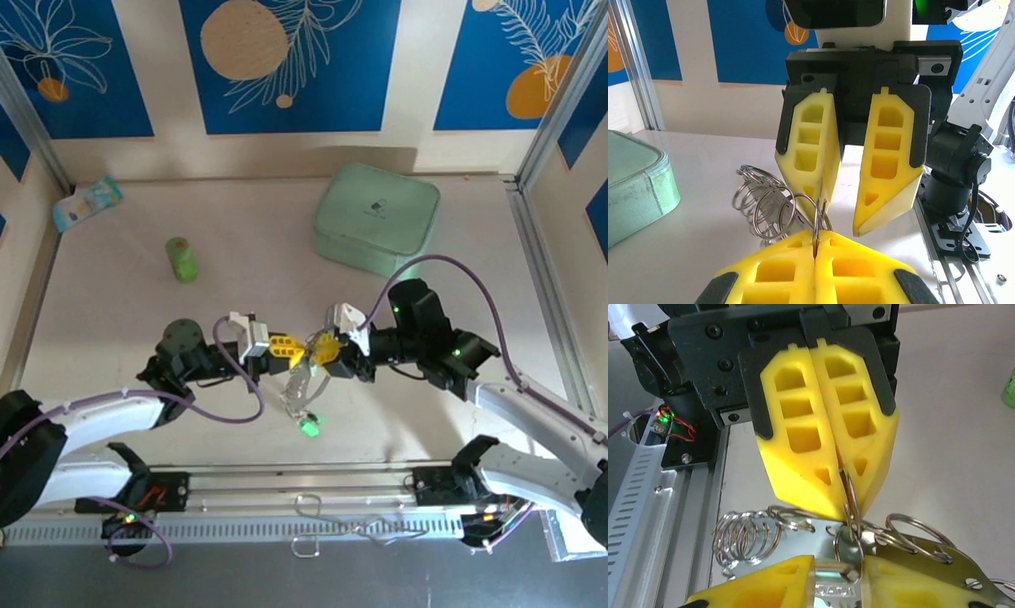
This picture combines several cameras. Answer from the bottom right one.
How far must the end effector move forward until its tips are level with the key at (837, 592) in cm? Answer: 0.7
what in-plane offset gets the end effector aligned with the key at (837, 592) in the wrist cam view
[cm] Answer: 0.0 left, 1.9 down
